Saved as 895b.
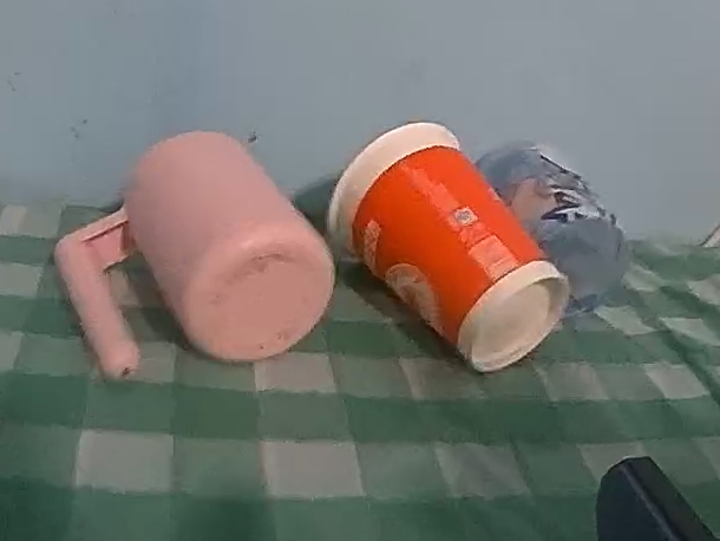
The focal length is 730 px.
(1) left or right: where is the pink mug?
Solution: Left
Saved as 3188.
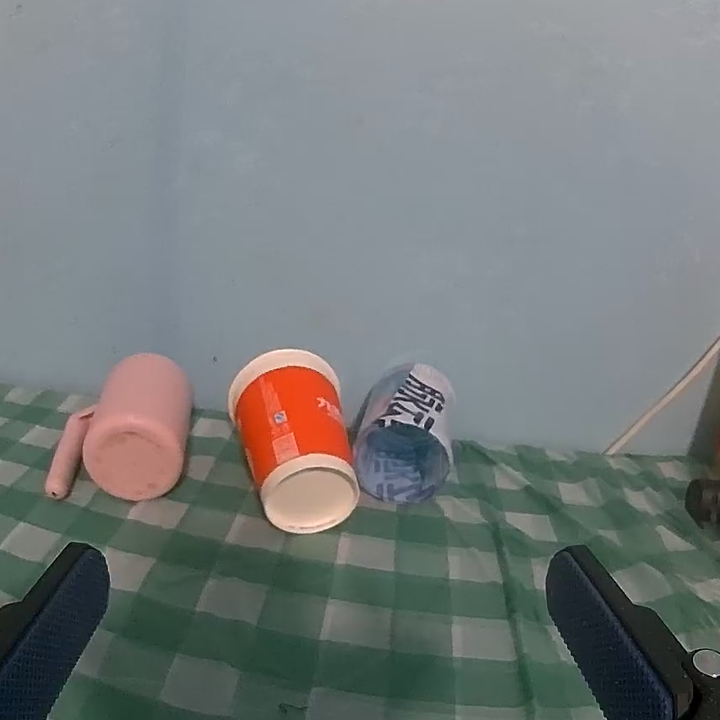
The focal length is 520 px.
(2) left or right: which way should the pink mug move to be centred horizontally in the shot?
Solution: Right
